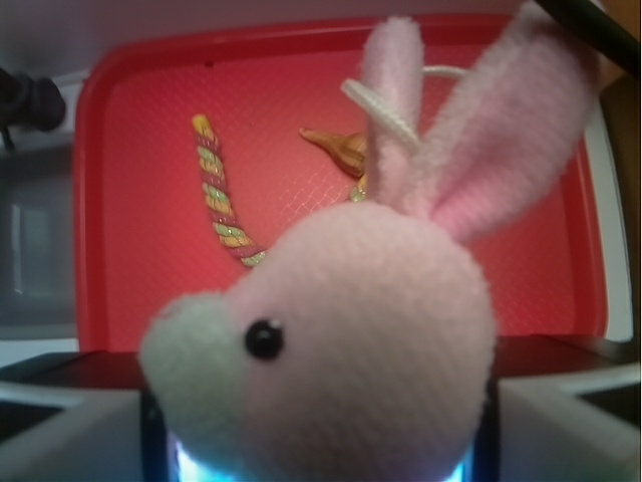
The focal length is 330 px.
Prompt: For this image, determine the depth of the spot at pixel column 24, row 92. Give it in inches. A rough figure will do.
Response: 10 inches

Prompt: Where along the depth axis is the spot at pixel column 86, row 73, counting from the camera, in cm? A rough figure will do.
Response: 30 centimetres

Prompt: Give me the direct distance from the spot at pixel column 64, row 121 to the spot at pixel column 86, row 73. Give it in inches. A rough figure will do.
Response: 2 inches

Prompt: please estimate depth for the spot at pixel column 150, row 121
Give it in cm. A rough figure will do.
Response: 28 centimetres

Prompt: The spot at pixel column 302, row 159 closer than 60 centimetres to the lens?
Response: Yes

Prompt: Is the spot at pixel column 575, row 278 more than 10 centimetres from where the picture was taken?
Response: Yes

